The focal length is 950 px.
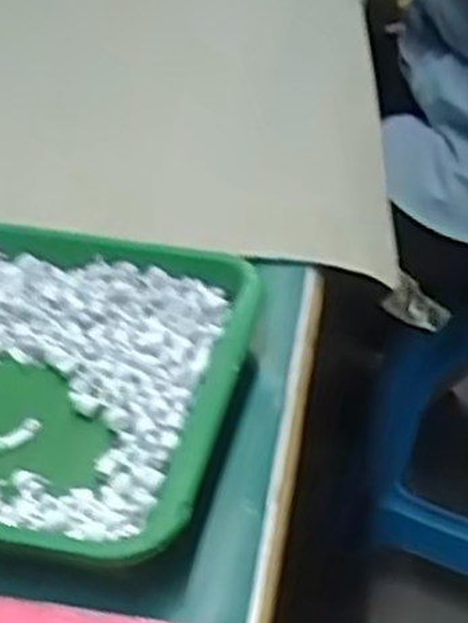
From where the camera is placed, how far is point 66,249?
0.420m

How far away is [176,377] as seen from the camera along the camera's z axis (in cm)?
36.1

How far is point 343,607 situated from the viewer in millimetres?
1170

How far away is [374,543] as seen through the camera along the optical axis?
1154 mm

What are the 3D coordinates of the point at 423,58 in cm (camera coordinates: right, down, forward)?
(17.2, -22.4, 91.9)

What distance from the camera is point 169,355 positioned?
374mm

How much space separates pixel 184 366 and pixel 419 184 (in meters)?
0.532

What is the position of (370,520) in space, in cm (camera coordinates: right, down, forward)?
(16.6, 25.3, 113.0)

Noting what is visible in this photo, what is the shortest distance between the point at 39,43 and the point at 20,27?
0.064 ft

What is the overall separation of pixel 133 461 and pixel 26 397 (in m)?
0.063

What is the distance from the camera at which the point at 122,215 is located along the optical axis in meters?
1.022

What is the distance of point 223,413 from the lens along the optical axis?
347 mm

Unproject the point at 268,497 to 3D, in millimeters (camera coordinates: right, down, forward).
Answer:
(13, 68, 340)

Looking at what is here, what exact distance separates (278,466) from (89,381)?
81mm

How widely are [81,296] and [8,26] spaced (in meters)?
0.554

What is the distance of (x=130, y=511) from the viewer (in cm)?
31.0

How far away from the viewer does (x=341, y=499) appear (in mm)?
1125
